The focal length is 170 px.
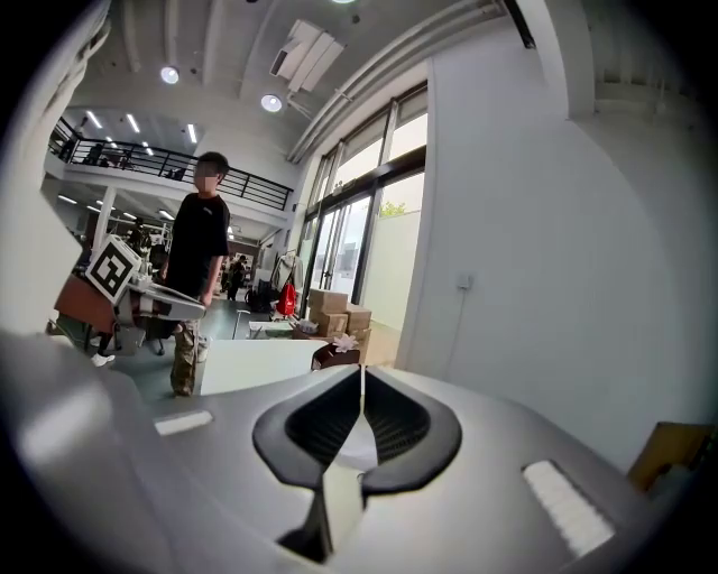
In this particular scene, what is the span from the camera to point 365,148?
2.756 m

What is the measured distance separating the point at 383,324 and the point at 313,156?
15.598ft

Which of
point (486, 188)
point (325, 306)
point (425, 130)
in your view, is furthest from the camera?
point (425, 130)

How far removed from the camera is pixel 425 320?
1.064 meters

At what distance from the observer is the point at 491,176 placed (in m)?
0.820

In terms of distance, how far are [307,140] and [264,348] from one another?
17.139 feet

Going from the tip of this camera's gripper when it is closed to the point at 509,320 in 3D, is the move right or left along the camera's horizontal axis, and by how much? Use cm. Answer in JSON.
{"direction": "right", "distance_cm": 77.4}

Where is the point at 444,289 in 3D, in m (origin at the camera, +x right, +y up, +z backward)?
(0.533, -0.059, -1.000)

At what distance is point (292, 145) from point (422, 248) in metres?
5.815

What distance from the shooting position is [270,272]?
13.625ft

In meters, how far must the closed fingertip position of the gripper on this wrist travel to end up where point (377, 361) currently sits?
1.809

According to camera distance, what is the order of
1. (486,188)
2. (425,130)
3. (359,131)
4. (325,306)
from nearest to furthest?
1. (486,188)
2. (325,306)
3. (425,130)
4. (359,131)

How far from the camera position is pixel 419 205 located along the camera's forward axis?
1609 millimetres

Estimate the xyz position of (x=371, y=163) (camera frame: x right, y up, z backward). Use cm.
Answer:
(18.5, 188.1, -238.8)

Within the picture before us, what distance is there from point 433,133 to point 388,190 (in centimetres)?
91.1

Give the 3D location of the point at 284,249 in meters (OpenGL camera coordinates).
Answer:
(-1.968, 0.805, -4.130)

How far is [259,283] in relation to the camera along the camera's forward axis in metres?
3.996

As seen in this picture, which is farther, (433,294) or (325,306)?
(325,306)

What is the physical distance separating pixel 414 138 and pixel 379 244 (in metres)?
1.543

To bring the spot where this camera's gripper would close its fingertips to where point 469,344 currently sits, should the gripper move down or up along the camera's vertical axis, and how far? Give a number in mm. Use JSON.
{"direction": "down", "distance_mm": 311}

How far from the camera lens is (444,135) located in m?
1.107

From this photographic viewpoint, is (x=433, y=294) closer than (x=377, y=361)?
Yes

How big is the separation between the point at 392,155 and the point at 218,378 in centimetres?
286.6

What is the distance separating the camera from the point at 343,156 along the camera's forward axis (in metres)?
3.412

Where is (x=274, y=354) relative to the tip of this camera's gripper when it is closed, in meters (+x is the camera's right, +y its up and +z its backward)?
(-0.365, -0.270, -0.545)

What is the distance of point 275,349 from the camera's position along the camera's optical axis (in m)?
0.708

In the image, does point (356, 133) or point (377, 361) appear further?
point (356, 133)
